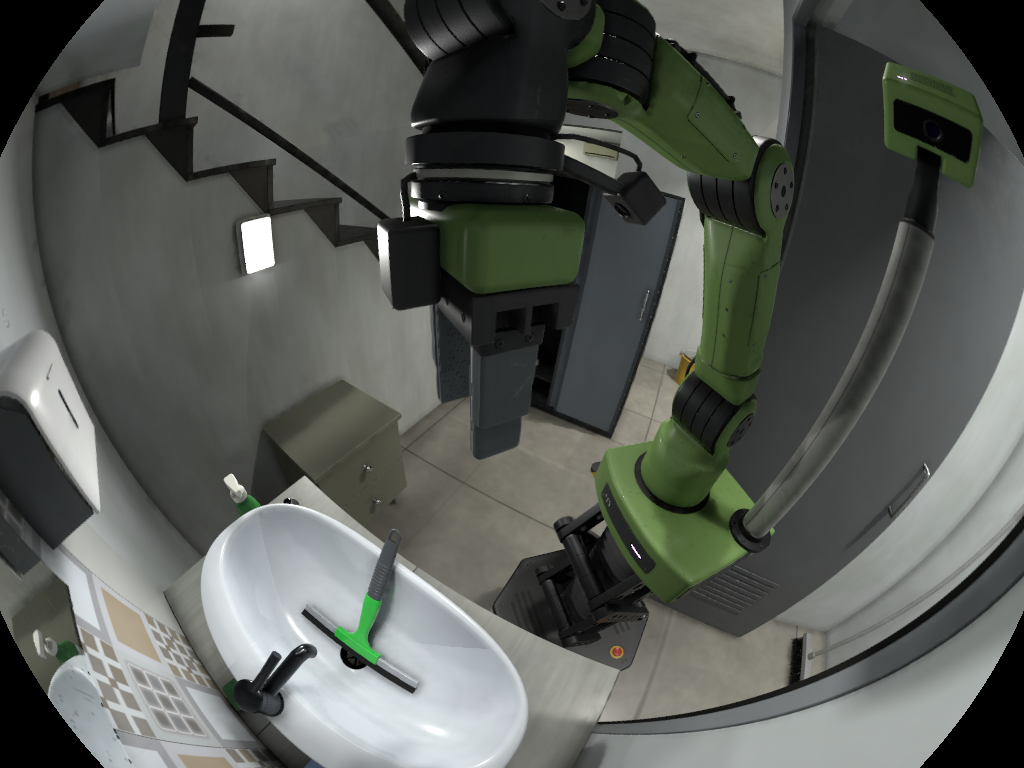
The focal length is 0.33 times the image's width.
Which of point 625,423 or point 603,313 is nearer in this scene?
point 603,313

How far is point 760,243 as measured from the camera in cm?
22.6

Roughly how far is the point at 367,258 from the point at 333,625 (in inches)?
49.81

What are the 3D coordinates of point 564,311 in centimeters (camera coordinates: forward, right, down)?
(13.8, 2.2, -3.0)

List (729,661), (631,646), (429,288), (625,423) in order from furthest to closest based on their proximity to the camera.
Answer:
(625,423) → (729,661) → (631,646) → (429,288)

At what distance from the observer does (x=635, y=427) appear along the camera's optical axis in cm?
221.7

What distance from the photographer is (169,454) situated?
0.670 m

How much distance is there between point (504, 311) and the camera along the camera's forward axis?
134 millimetres

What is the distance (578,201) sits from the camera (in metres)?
1.878

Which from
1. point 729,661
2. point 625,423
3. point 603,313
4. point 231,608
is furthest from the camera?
point 625,423

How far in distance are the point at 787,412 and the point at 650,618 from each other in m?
1.059

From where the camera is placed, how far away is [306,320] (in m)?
1.075

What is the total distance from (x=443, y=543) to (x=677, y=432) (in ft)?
4.070

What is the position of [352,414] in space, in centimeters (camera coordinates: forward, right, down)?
(116.2, -59.5, 11.4)

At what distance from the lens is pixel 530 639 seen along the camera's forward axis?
0.442 m

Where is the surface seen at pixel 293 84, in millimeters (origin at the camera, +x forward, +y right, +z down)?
(962, -1108, -1519)

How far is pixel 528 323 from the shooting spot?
0.131 meters

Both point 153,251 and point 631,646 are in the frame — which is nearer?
point 153,251

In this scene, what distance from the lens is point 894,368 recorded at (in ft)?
1.360

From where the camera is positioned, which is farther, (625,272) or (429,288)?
(625,272)

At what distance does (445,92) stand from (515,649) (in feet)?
2.065

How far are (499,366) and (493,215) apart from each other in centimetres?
6.8

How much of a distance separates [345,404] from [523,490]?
977 millimetres
